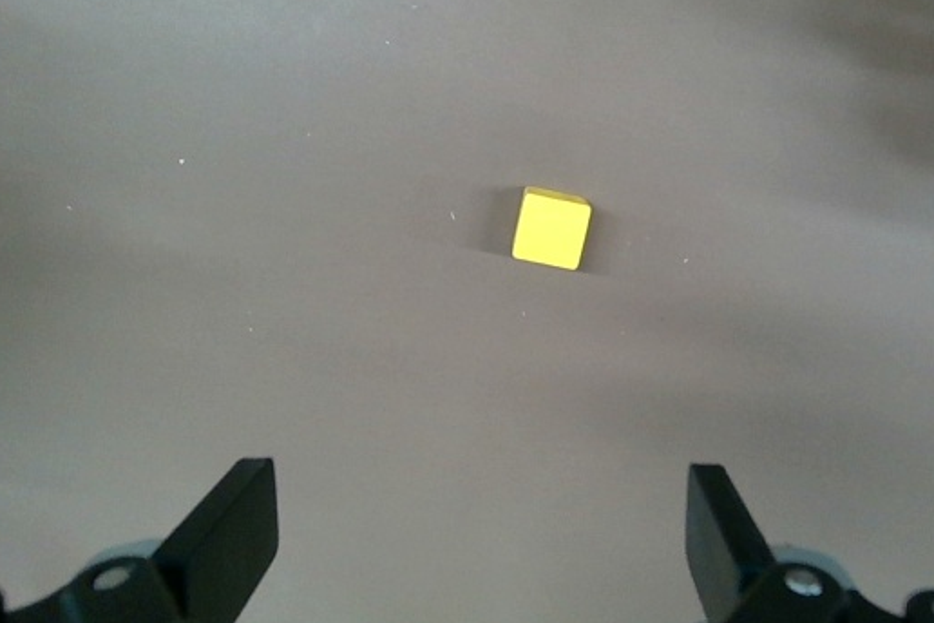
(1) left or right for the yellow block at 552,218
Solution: Should be right.
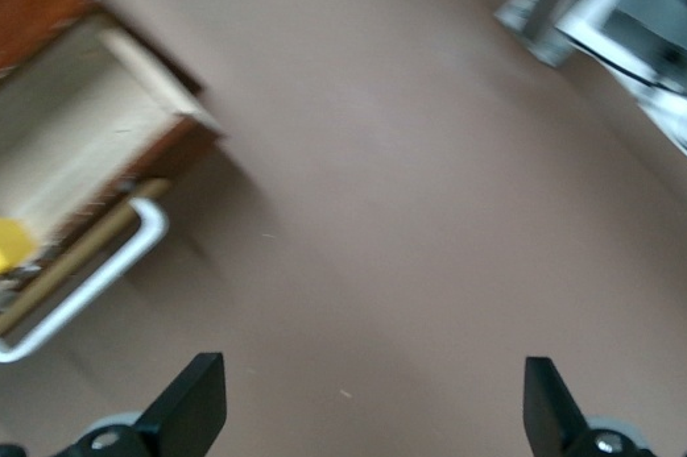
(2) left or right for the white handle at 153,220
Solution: Should be left.
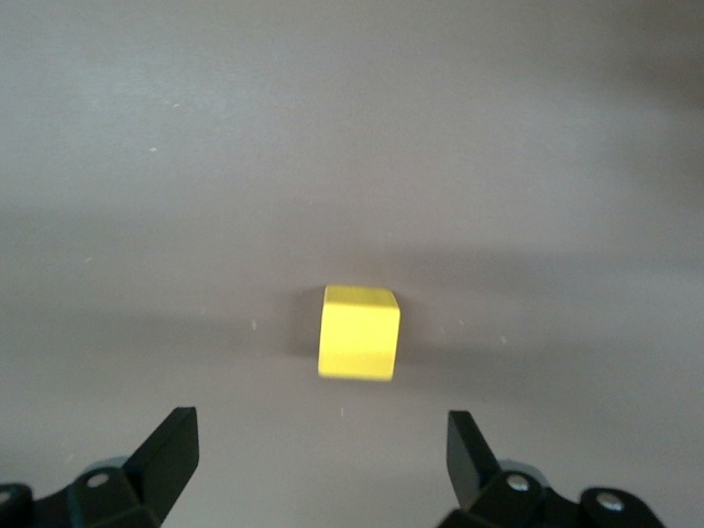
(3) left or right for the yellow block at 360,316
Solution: Should be right.
